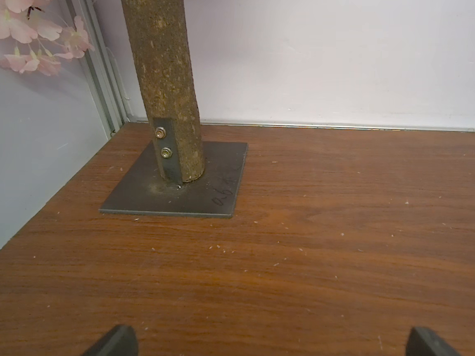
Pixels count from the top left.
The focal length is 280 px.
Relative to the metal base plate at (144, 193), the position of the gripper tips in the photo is lower.
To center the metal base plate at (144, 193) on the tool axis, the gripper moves 0.142 metres to the left and 0.075 metres down.
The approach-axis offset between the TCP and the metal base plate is 0.207 metres.
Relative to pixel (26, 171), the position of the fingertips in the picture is lower.
